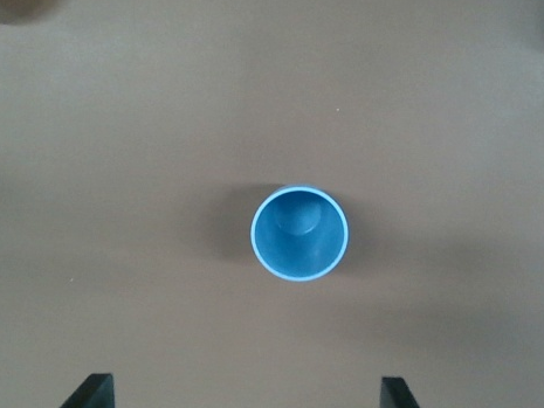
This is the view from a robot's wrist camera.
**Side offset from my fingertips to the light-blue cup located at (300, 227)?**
3.3 centimeters right

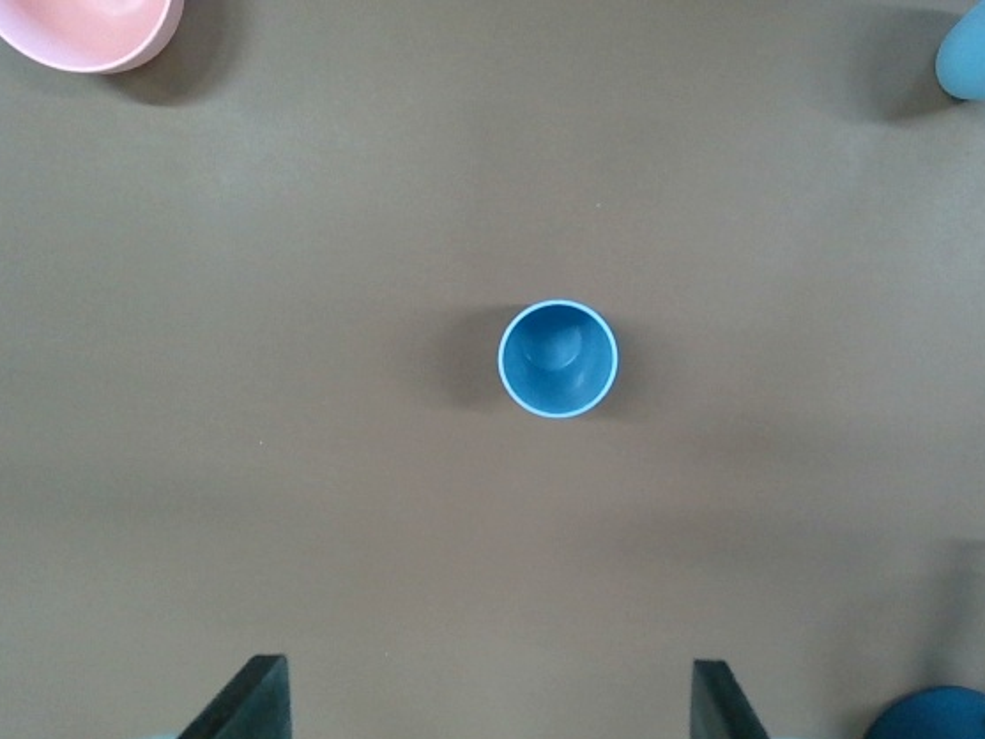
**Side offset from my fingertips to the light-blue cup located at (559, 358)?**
2.9 centimeters right

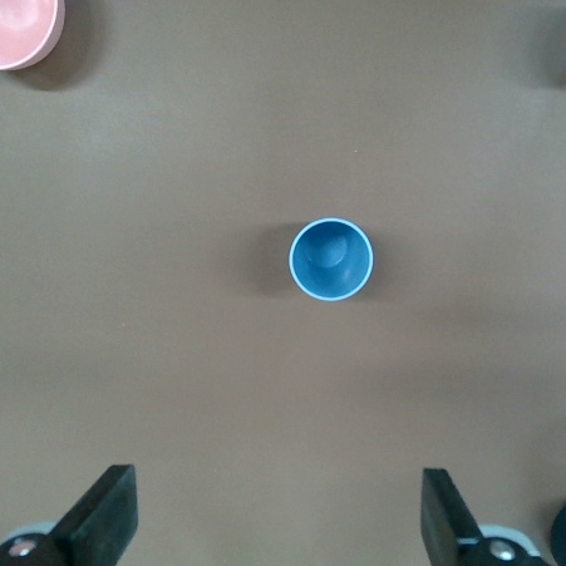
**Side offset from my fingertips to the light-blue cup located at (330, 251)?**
3.2 centimeters right

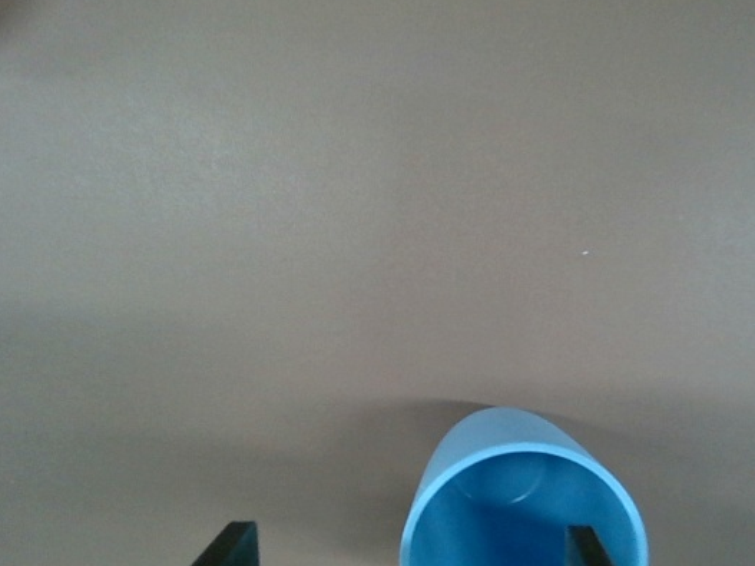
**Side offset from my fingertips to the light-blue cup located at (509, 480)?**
4.0 centimeters right

